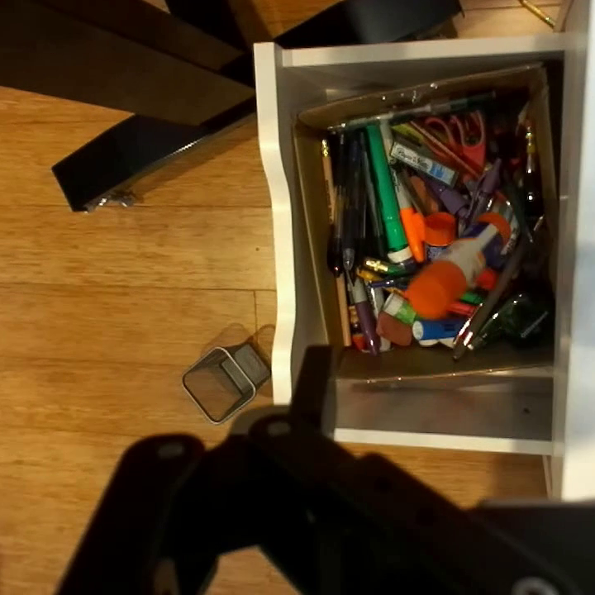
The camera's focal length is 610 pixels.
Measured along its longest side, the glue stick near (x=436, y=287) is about 11.2 cm.
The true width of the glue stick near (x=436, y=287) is 3.7 cm.
